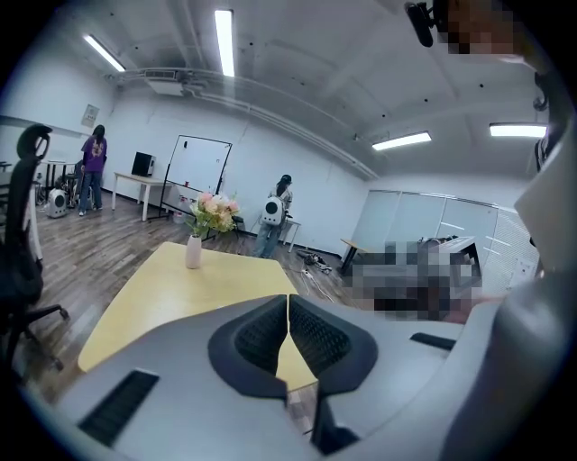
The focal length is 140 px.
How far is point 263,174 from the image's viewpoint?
3.291 metres

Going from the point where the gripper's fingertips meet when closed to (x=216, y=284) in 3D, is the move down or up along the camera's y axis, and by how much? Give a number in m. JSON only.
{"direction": "down", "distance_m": 0.152}

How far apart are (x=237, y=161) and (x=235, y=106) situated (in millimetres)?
1294

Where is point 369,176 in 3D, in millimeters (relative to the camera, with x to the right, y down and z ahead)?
(2656, -1716, 3920)

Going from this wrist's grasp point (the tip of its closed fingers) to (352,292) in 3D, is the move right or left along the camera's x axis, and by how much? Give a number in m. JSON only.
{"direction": "right", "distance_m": 1.253}

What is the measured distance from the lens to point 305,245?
3996 millimetres

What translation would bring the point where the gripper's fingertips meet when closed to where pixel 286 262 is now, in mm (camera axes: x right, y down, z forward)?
(-37, 649, 2658)

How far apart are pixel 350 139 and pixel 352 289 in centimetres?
397.5

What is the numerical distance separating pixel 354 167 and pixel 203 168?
404.4 cm

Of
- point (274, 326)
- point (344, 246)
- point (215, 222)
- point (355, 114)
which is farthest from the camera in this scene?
point (344, 246)

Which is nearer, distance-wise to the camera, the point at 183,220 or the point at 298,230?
the point at 183,220

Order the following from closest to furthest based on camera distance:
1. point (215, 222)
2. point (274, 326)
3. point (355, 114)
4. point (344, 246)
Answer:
1. point (274, 326)
2. point (215, 222)
3. point (355, 114)
4. point (344, 246)

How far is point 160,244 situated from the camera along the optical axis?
159.5cm

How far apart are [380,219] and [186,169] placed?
4740 millimetres

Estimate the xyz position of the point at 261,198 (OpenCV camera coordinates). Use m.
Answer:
(-0.676, -0.763, 3.390)

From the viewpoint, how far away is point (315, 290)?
6.883 feet

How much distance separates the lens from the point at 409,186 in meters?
2.805

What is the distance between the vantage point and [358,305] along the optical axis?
1975mm

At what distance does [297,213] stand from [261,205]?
1.009 metres

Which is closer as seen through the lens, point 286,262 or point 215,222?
point 215,222

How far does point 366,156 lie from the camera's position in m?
3.652

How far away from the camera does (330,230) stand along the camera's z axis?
4.076 metres

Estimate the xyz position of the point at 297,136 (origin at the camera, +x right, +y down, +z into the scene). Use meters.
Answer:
(0.281, -2.516, 3.312)

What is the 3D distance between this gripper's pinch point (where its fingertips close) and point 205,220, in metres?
0.443

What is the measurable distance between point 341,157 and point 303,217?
6.737ft

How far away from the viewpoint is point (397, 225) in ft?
9.631
